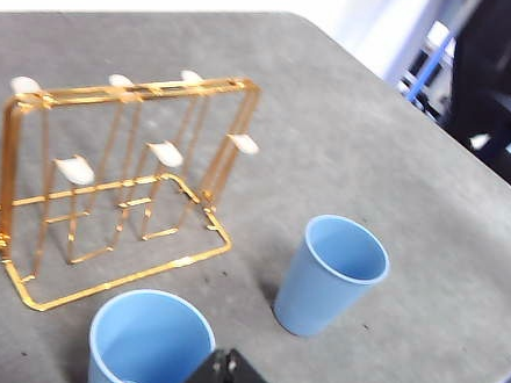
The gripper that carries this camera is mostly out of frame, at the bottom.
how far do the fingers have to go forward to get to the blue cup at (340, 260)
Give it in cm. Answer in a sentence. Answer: Moving straight along its axis, the tool tip reaches the level of the blue cup at (340, 260) after 35.9 centimetres.
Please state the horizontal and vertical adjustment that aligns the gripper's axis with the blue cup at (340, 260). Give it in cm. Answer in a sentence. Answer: To line the gripper up with the blue cup at (340, 260) in its own frame, it should move 11.1 centimetres to the right and 10.5 centimetres down.
